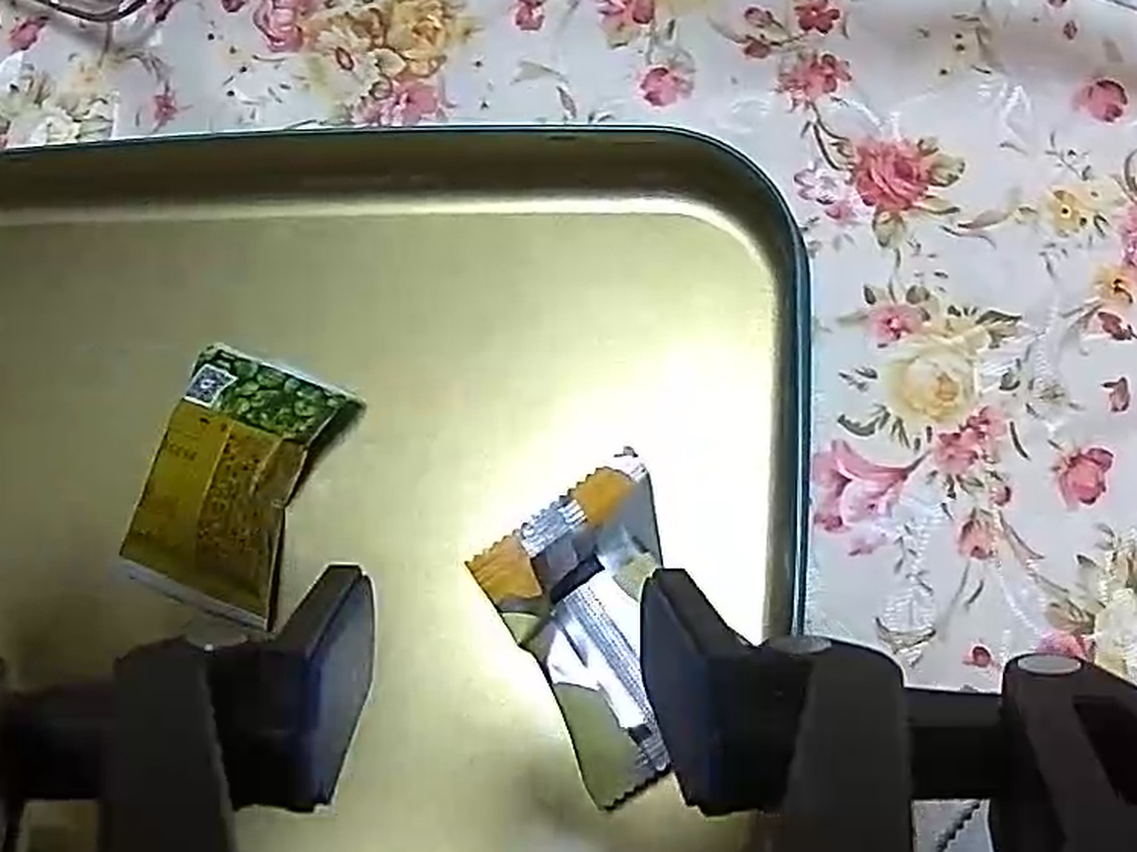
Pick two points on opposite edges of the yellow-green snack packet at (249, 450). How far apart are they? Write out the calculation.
True span: about 6.9 cm
Endpoints: (186, 601), (284, 369)
Apparent span = sqrt((284 - 186)^2 + (601 - 369)^2) = 252 px
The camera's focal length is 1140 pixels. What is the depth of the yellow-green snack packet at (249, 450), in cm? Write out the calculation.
Distance = focal length * true span / apparent span = 1140 * 6.9 / 252 = 31.2 cm
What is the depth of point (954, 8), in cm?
28.3
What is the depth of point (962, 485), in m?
0.264
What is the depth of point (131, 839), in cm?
6.3
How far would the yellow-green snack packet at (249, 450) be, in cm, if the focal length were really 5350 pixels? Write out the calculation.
Distance = focal length * true span / apparent span = 5350 * 6.9 / 252 = 146.5 cm
